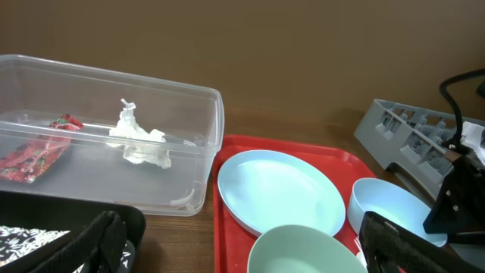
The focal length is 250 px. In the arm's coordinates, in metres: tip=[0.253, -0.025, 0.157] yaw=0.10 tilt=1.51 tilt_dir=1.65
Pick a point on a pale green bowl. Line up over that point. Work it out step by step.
Pale green bowl: at (293, 249)
Spot straight below the gripper: below the picture
Offset right in the picture ≈ 0.090 m
Offset up in the picture ≈ 0.107 m
Picture right, in the arm's axes = (cos(yaw), sin(yaw)) = (cos(0.10), sin(0.10)) = (0.995, 0.100)
Picture up, in the arm's axes = (-sin(yaw), cos(yaw)) = (-0.100, 0.995)
Move = offset right × picture right + offset up × picture up = 0.090 × (0.995, 0.100) + 0.107 × (-0.100, 0.995) = (0.079, 0.115) m
Goal = tip + move = (0.253, -0.025) + (0.079, 0.115) = (0.332, 0.090) m
Distance to move = √(0.079² + 0.115²) = 0.140 m
Lined up to begin with (within 0.02 m)? 0.140 ≥ 0.02, so no
